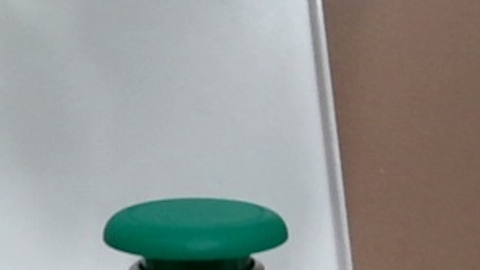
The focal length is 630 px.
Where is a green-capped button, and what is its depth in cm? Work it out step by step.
Position in the image: (167, 230)
Endpoints: (104, 232), (285, 227)
Apparent span = √((285 − 104)² + (232 − 227)²) = 181 px
True span ≈ 3.8 cm
Depth = focal length × true span ÷ apparent span = 630 × 3.8 ÷ 181 = 13.2 cm
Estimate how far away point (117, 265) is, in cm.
21.4
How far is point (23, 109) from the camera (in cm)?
21.5
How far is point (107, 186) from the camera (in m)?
0.214
